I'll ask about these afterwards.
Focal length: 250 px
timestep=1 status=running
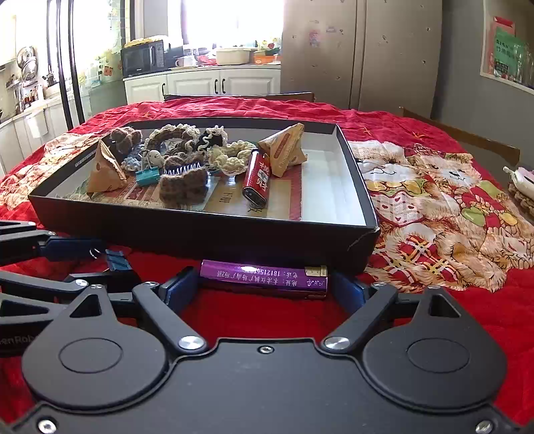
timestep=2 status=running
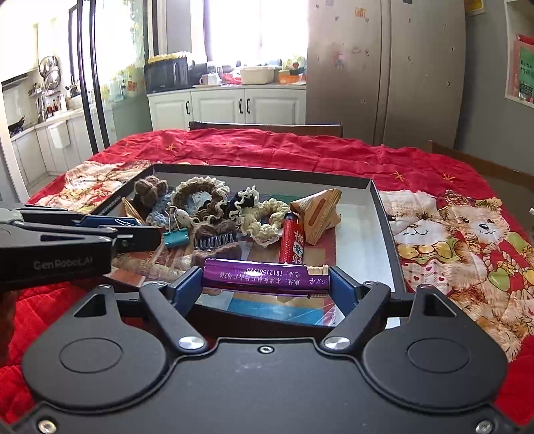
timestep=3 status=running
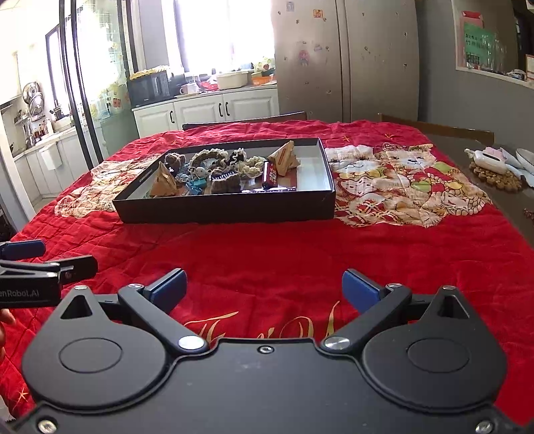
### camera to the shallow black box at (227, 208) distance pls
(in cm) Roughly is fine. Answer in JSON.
{"value_cm": 31}

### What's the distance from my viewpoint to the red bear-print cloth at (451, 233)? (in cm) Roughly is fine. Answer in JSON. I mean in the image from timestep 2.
{"value_cm": 25}

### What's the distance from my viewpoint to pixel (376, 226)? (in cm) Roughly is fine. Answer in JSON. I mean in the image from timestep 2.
{"value_cm": 25}

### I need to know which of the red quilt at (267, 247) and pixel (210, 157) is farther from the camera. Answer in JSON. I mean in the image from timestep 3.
{"value": "pixel (210, 157)"}

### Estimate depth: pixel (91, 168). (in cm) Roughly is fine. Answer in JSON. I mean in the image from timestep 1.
{"value_cm": 27}

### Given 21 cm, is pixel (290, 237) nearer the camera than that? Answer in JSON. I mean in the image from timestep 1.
{"value": true}

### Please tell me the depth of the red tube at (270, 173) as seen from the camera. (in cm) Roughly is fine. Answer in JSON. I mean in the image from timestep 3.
{"value_cm": 38}

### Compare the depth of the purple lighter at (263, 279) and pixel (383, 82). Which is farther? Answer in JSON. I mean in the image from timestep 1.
{"value": "pixel (383, 82)"}

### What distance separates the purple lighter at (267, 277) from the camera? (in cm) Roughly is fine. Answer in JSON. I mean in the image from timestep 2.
{"value_cm": 13}

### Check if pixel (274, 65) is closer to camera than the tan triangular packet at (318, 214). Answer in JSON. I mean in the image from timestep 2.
{"value": false}

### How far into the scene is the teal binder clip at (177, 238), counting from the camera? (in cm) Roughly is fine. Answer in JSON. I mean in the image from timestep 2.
{"value_cm": 24}

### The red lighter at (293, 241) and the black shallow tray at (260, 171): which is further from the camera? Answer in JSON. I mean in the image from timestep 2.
{"value": "black shallow tray"}

